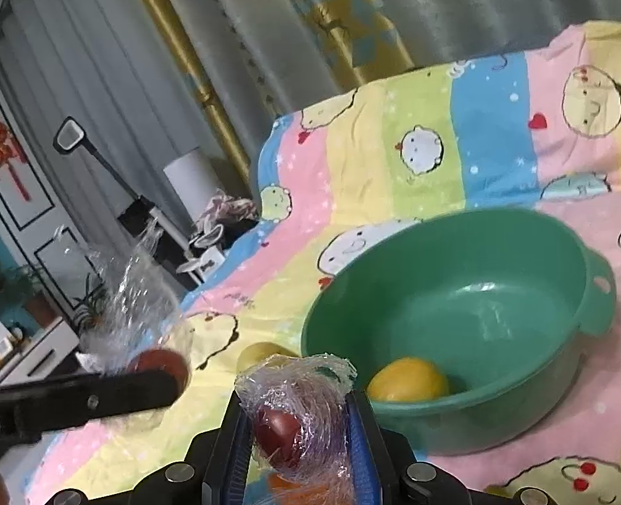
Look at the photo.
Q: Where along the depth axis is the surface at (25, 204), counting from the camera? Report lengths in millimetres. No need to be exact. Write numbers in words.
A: Two thousand eight millimetres.
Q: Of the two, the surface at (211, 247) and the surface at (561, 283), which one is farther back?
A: The surface at (211, 247).
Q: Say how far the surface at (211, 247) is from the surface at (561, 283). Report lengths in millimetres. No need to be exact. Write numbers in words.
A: Seven hundred sixty-four millimetres.
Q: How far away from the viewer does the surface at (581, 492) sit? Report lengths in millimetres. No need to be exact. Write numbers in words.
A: One hundred thirty-one millimetres.
